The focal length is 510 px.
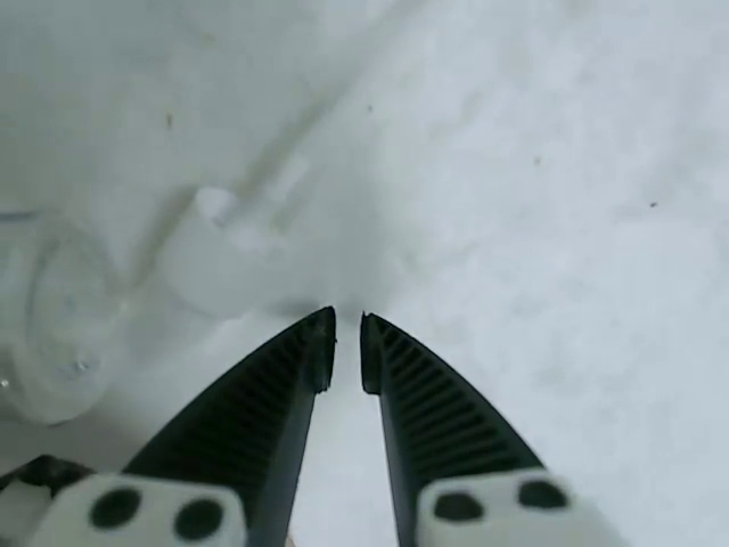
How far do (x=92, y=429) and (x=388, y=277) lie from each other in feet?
0.307

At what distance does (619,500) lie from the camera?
15.8 centimetres

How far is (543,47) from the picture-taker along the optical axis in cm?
11.1

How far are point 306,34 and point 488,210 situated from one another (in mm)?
56

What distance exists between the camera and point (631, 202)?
12.4cm

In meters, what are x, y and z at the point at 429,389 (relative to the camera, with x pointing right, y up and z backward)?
(0.011, -0.023, -0.104)

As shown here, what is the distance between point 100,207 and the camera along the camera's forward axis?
4.77 inches

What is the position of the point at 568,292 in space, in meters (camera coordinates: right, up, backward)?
(0.050, -0.005, -0.132)

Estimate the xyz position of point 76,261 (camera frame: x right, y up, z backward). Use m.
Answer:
(-0.071, 0.003, -0.122)

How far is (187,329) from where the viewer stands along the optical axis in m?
0.132

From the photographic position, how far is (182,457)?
86 mm

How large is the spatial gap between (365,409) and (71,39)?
0.113 meters

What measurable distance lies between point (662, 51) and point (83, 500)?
0.136 m

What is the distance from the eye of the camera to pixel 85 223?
123 millimetres

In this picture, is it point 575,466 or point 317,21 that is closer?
point 317,21

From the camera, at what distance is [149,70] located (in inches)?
4.36

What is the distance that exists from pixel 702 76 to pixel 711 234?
0.038m

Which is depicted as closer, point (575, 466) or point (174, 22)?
point (174, 22)

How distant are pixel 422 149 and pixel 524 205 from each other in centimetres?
2.8

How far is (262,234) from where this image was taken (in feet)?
0.405
